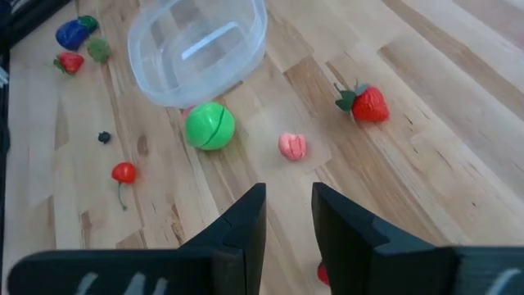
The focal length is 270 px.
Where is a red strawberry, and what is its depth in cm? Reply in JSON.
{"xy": [68, 61], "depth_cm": 42.8}
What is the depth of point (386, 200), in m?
0.22
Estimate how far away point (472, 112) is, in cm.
22.3
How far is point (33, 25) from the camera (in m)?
0.55
